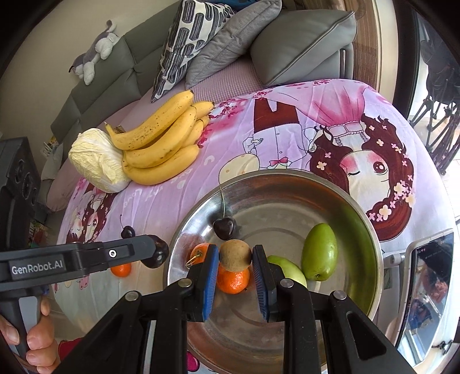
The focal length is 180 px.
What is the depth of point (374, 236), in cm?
12.7
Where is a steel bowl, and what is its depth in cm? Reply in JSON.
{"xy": [275, 206], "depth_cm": 21.1}
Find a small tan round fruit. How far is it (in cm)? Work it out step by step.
Position in the image: (235, 255)
Edges: (235, 239), (235, 272)
Apparent size = 272 - 239 = 33 px
Physical size ~ 2.3 cm
Depth = focal length * physical size / apparent size = 180 * 2.3 / 33 = 12.5 cm
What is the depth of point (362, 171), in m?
0.18
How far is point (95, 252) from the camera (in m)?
0.08
